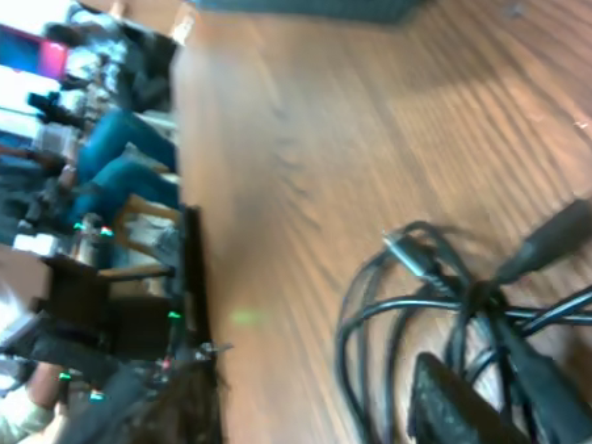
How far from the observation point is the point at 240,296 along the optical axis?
0.387 meters

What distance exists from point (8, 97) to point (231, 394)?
306.6cm

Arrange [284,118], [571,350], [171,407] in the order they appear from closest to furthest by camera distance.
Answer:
[171,407]
[571,350]
[284,118]

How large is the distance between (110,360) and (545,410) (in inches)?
14.52

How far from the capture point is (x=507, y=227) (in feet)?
0.575

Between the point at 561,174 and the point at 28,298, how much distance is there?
1.214ft

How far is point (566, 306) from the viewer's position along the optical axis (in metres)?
0.141

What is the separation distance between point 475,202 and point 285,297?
6.74 inches

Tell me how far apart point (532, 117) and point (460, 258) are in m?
0.068

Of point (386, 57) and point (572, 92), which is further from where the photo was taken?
point (386, 57)

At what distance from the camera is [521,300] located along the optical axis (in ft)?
0.540

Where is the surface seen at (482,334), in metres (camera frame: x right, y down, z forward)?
(0.077, 0.046, 0.171)

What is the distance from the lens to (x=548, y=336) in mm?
154

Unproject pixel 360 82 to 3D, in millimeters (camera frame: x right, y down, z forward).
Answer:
(44, -95, 285)

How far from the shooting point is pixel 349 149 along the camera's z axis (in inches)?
11.10

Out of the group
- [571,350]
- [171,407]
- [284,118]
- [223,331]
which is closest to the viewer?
[171,407]

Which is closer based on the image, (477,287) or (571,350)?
(571,350)

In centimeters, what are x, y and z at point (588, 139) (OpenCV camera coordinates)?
(10.9, -3.1, 15.2)

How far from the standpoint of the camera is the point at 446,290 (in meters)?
0.185

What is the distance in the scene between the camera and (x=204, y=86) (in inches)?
23.90

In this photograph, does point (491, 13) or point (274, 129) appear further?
point (274, 129)

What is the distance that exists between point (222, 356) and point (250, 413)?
0.241ft

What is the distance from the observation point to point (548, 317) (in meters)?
0.144
